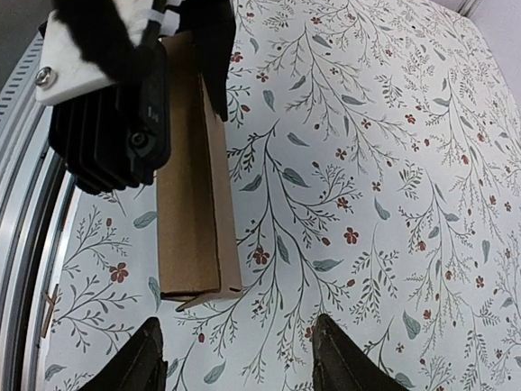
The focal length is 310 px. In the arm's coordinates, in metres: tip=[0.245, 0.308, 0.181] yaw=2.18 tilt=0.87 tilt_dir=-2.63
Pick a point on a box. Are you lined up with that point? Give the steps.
Box: pixel (199, 269)
Going straight down, the gripper lands at: (215, 315)
Offset right in the picture ≈ -0.013 m
Offset up in the picture ≈ 0.027 m
Picture right, in the arm's axes = (cos(yaw), sin(yaw)) = (cos(2.18), sin(2.18)) = (-0.572, 0.820)
Picture up, in the arm's axes = (-sin(yaw), cos(yaw)) = (-0.820, -0.572)
Move = offset right × picture right + offset up × picture up = -0.013 × (-0.572, 0.820) + 0.027 × (-0.820, -0.572) = (-0.015, -0.026) m
New position = tip + move = (0.245, 0.308) + (-0.015, -0.026) = (0.230, 0.282) m
Length of the move = √((-0.015)² + (-0.026)²) = 0.030 m
Lined up (within 0.02 m)? 0.030 ≥ 0.02, so no
